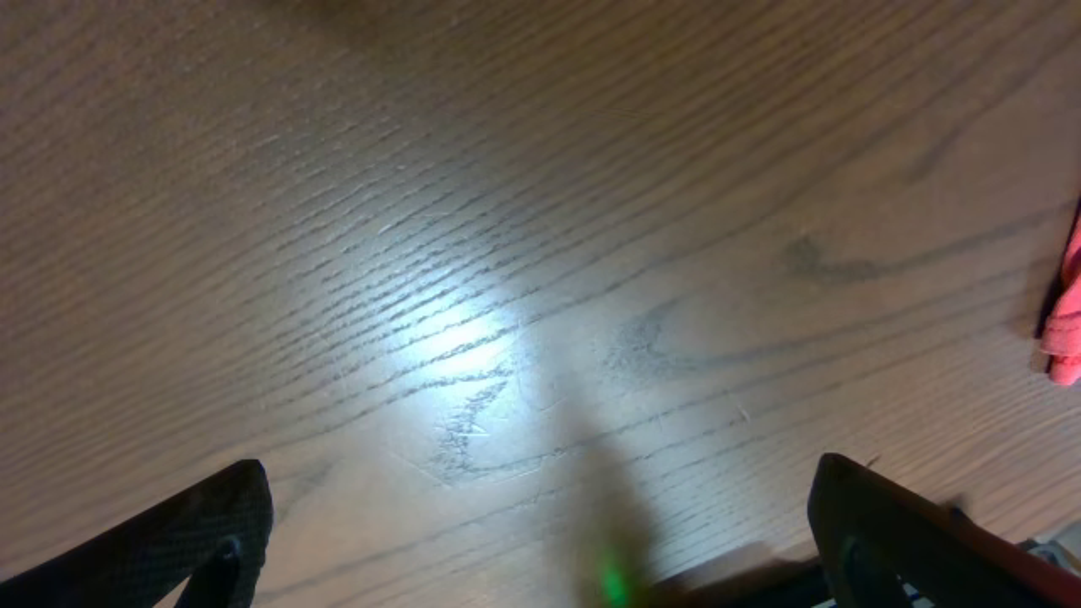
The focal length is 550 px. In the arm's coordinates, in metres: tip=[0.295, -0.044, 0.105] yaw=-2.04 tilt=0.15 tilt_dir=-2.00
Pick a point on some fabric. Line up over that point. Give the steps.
Fabric: at (1059, 345)
Spot straight below the gripper: (488, 265)
Error right in the picture ≈ 0.255 m
Error up in the picture ≈ -0.046 m
Picture right, in the arm's axes = (cos(yaw), sin(yaw)) = (cos(-2.04), sin(-2.04)) = (-0.452, -0.892)
Picture up, in the arm's axes = (-sin(yaw), cos(yaw)) = (0.892, -0.452)
Move = error right · picture right + error up · picture up = 0.255 · (-0.452, -0.892) + (-0.046) · (0.892, -0.452) = (-0.156, -0.207) m
Target = tip + move = (0.295, -0.044) + (-0.156, -0.207) = (0.139, -0.251) m
Length of the move = √((-0.156)² + (-0.207)²) = 0.259 m
Lined up already (within 0.02 m)? 0.259 ≥ 0.02, so no
